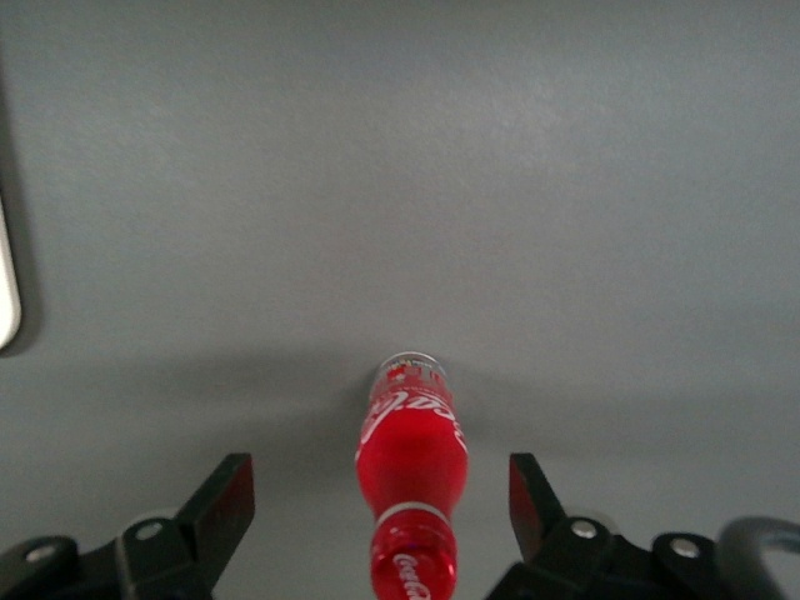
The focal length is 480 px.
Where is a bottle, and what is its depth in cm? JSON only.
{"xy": [413, 449], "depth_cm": 19.3}
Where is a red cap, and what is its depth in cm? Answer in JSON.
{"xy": [413, 543], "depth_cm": 14.5}
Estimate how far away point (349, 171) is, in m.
0.309
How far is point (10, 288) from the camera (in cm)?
31.4
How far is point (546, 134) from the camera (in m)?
0.306
